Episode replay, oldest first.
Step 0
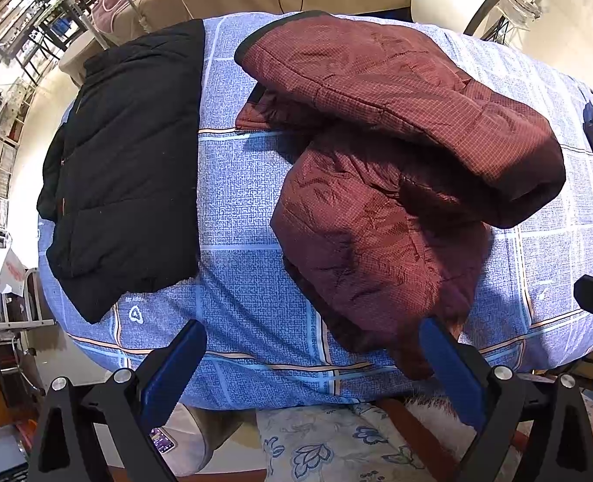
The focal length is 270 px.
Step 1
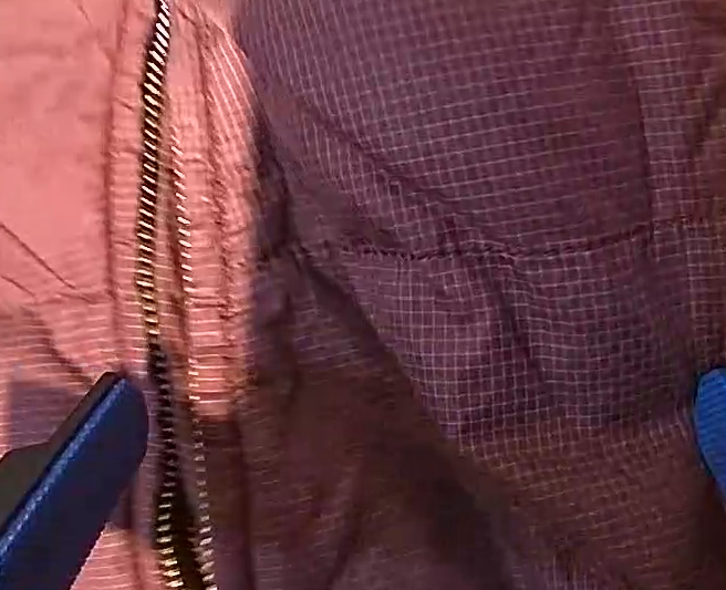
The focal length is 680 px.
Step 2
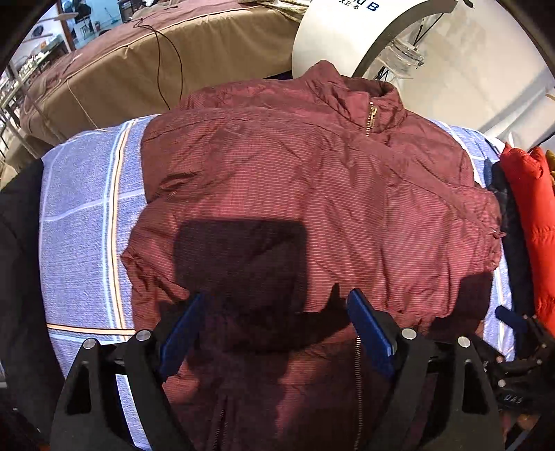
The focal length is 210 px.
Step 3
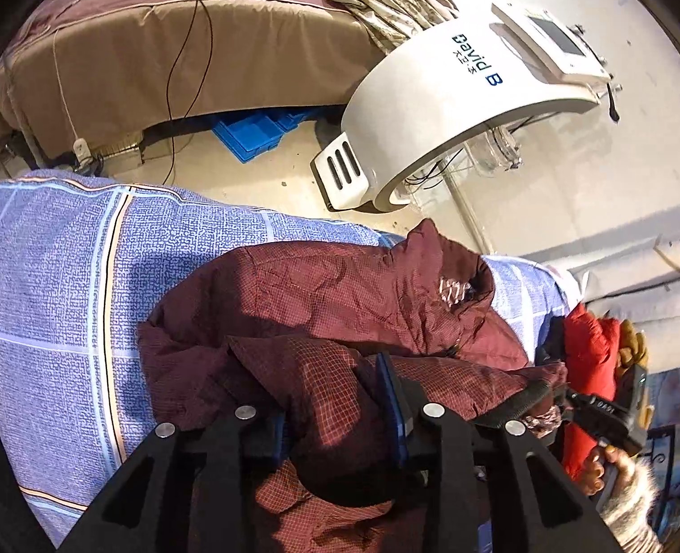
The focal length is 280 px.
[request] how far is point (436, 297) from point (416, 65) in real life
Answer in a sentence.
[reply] A string stretched from point (416, 65) to point (436, 297) would measure 0.676 meters.
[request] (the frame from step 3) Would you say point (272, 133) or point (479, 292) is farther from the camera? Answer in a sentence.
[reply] Between point (479, 292) and point (272, 133), the one that lies farther from the camera is point (272, 133).
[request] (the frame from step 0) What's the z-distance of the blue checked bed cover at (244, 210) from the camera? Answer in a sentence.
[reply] From the look of it, the blue checked bed cover at (244, 210) is 0.325 meters from the camera.
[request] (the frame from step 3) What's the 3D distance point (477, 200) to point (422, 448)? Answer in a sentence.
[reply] The direct distance between point (477, 200) and point (422, 448) works out to 1.209 meters.
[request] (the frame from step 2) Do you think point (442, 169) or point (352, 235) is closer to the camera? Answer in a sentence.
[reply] Of point (442, 169) and point (352, 235), the camera is closer to point (352, 235).
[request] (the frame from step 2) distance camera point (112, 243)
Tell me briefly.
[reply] The distance between the lens and point (112, 243) is 0.191 meters.
